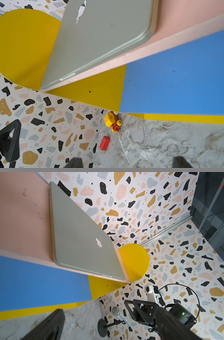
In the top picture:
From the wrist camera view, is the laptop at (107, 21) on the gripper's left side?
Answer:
yes
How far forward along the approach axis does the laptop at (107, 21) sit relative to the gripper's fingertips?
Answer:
95 millimetres
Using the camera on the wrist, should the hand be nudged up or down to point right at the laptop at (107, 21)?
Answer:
up
